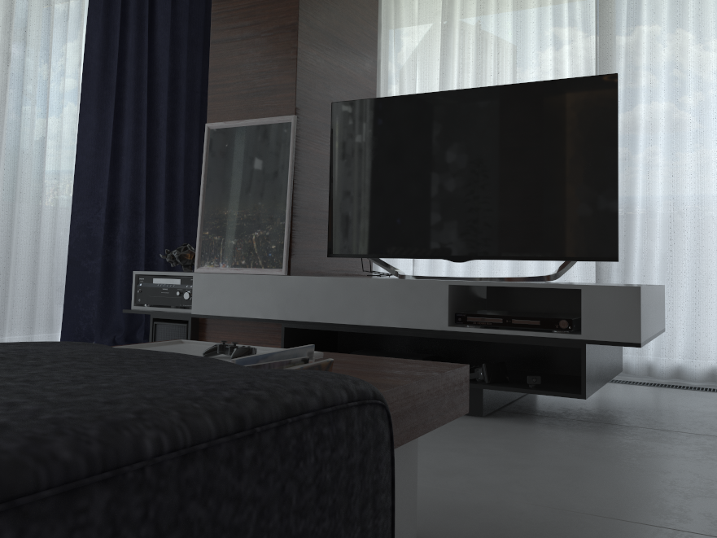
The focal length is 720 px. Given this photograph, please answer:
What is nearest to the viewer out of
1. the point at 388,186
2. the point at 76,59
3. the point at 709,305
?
the point at 388,186

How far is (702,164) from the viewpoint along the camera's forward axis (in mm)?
3697

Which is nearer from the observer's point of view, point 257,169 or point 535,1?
point 257,169

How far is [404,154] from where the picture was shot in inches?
120

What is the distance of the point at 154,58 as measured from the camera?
15.2 feet

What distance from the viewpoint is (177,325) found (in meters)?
3.34

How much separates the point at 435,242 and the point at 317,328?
1.97ft

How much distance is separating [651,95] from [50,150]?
10.9 feet

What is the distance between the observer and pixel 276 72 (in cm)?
317

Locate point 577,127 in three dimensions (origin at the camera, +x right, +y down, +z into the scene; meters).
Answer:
(0.83, -0.54, 2.71)

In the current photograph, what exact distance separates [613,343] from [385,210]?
1.09 metres

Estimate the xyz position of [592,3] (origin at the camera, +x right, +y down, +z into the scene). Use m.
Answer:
(1.33, -1.50, 3.99)

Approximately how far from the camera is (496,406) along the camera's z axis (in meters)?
2.86

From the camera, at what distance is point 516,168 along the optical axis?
2815 millimetres

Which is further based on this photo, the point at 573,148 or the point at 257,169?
the point at 257,169

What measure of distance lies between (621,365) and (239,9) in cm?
237

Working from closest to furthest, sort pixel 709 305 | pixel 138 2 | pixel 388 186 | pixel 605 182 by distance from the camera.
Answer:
pixel 605 182 → pixel 388 186 → pixel 709 305 → pixel 138 2

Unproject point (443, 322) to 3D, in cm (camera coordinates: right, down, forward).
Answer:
(32, 20, 273)

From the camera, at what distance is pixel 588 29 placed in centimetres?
399

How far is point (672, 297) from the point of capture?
3755 millimetres

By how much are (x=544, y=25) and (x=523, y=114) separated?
1.60 m

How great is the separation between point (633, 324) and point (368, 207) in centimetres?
120
